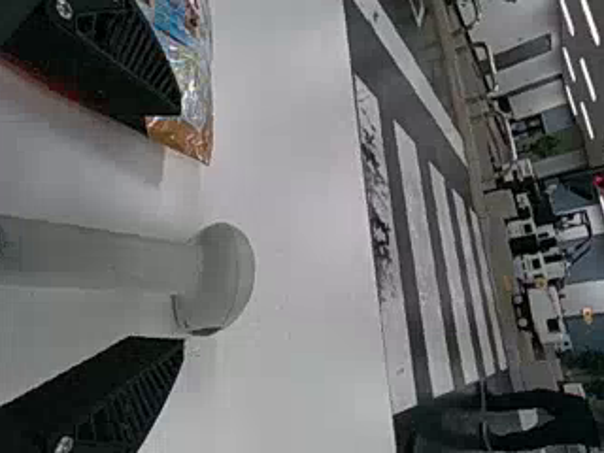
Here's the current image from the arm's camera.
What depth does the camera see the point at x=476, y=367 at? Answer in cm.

401.0 centimetres

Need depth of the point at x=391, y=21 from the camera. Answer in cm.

426.7 centimetres

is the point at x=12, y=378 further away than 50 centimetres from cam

No

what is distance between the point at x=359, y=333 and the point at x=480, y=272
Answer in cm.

528.7 centimetres

